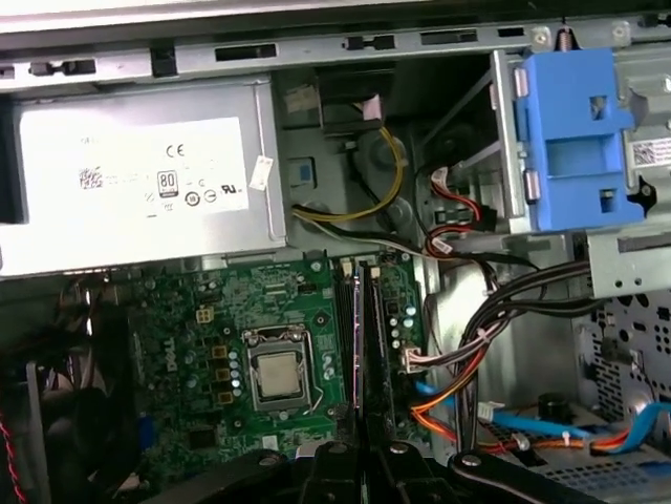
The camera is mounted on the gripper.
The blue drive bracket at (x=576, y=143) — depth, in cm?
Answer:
19.2
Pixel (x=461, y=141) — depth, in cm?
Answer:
26.8
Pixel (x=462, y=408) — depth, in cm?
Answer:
29.0
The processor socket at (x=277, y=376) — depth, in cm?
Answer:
32.8
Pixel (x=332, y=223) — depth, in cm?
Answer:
33.7
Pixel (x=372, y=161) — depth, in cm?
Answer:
34.7
